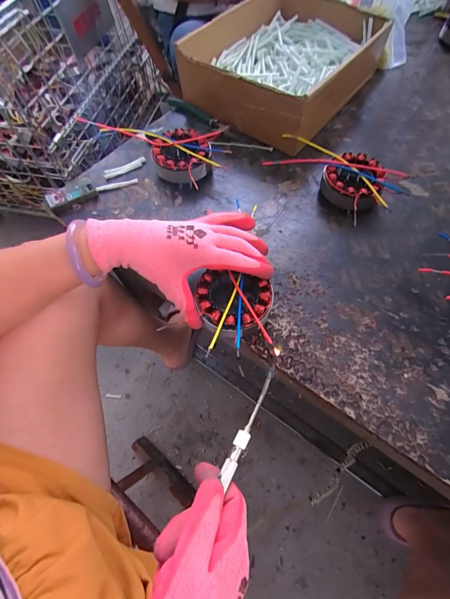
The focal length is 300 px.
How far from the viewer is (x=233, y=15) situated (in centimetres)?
53.3

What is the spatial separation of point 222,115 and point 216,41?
0.509 ft

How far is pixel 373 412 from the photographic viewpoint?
296 mm

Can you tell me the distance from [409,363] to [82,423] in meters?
0.402

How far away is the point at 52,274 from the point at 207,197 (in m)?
0.244

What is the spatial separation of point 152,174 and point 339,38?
0.464 m

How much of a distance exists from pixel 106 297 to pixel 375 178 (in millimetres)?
411

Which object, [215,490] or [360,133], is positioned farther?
[360,133]

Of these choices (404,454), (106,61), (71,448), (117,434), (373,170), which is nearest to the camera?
(404,454)

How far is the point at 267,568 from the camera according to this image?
2.161ft

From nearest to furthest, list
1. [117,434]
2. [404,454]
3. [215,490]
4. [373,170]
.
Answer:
1. [215,490]
2. [404,454]
3. [373,170]
4. [117,434]

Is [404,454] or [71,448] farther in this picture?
[71,448]

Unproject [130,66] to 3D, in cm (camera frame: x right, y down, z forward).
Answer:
(-35.4, -88.2, 115.8)

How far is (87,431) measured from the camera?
0.389 m

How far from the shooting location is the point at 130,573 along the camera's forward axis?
0.994 feet

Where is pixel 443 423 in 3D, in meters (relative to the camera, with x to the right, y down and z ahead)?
(0.224, 0.127, 0.287)

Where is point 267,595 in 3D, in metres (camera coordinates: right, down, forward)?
(0.096, 0.658, 0.638)

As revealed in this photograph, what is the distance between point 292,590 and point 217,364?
526 mm

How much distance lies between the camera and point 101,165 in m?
0.488

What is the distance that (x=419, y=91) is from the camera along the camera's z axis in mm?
561

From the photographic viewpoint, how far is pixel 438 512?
0.516 meters

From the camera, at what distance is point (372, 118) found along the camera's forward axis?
0.526 m

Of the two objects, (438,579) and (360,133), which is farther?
(360,133)
